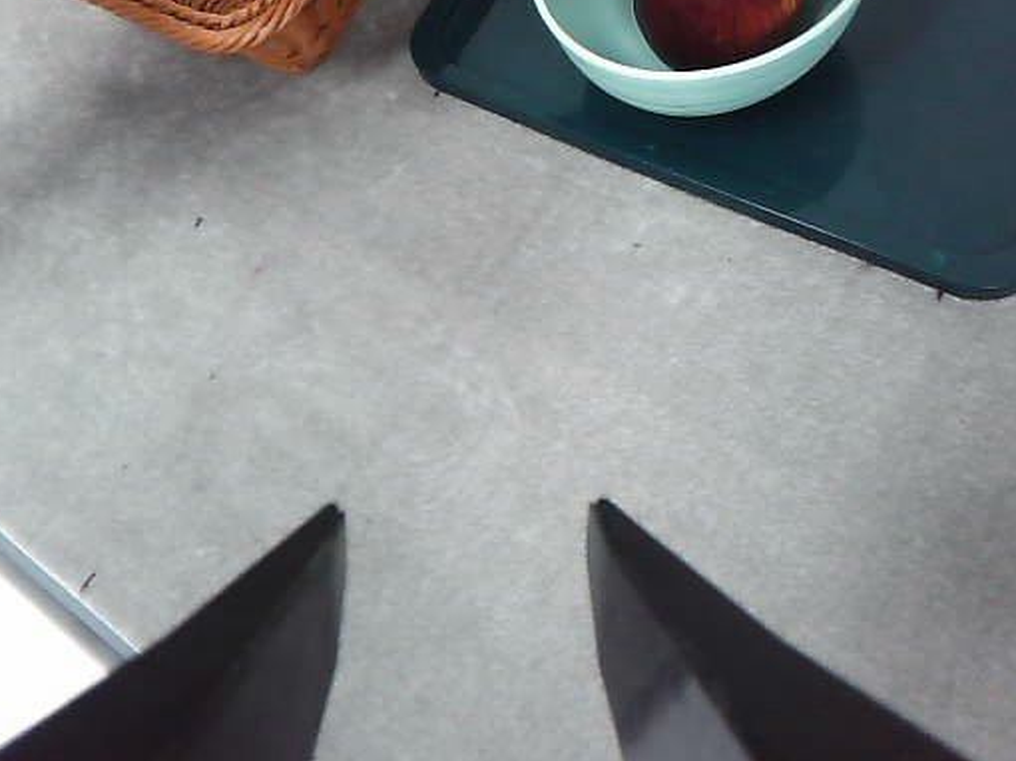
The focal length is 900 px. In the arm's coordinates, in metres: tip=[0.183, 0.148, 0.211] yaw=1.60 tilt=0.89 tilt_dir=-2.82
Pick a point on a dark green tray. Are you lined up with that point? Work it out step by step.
Dark green tray: at (927, 154)
Where the gripper would land if lowered vertically: (660, 670)
Error right in the picture: about 0.110 m
Error up in the picture: about 0.167 m
Picture right, in the arm's axes = (cos(yaw), sin(yaw)) = (cos(1.60), sin(1.60)) = (-0.029, 1.000)
Picture up, in the arm's axes = (-sin(yaw), cos(yaw)) = (-1.000, -0.029)
Move = error right * picture right + error up * picture up = 0.110 * (-0.029, 1.000) + 0.167 * (-1.000, -0.029) = (-0.170, 0.105) m
New position = tip + move = (0.183, 0.148) + (-0.170, 0.105) = (0.013, 0.253) m
Length of the move = sqrt((-0.170)^2 + 0.105^2) = 0.200 m
Lined up (within 0.02 m)? 0.200 >= 0.02, so no
